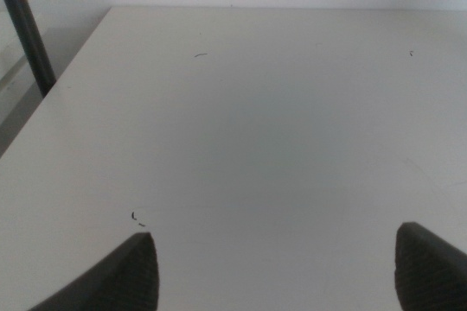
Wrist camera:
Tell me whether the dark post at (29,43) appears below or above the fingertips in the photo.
above
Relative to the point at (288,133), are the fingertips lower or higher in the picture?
lower
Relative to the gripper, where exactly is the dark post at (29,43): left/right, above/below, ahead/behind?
left 0.234 m / up 0.031 m / forward 0.300 m
